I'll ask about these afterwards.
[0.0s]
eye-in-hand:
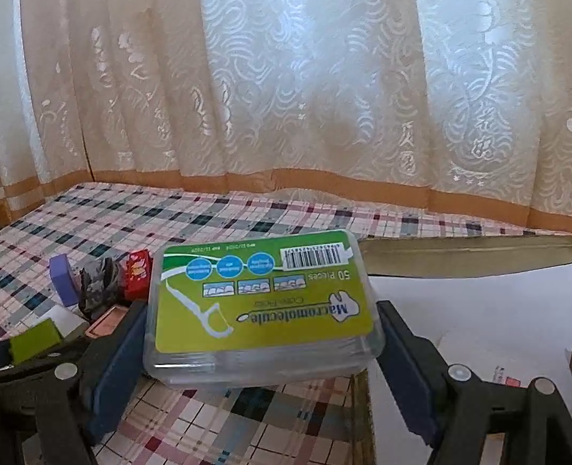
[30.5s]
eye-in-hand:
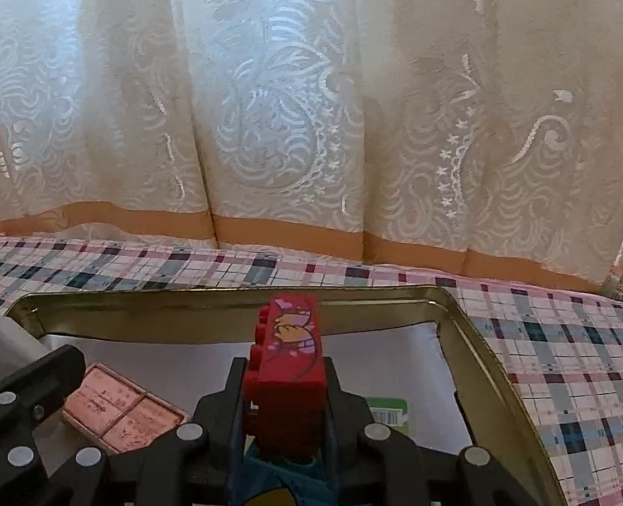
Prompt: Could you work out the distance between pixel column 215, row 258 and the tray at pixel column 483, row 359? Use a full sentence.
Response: A straight line from pixel column 215, row 258 to the tray at pixel column 483, row 359 would be 24.4 centimeters long.

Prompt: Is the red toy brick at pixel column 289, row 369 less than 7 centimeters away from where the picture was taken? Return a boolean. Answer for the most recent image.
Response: False

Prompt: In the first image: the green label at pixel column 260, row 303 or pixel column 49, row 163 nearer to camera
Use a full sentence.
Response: In the depth comparison of the green label at pixel column 260, row 303 and pixel column 49, row 163, the closer one is the green label at pixel column 260, row 303.

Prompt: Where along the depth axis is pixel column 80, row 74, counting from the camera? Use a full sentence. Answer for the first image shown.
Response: The image puts pixel column 80, row 74 at a depth of 44.6 centimeters.

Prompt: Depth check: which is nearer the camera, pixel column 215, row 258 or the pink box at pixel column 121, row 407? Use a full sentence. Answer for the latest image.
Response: Measured from the camera, the closer of pixel column 215, row 258 and the pink box at pixel column 121, row 407 is the pink box at pixel column 121, row 407.

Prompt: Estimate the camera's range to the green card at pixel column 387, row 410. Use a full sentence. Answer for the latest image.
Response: The estimated depth of the green card at pixel column 387, row 410 from the camera is 14.2 centimeters.

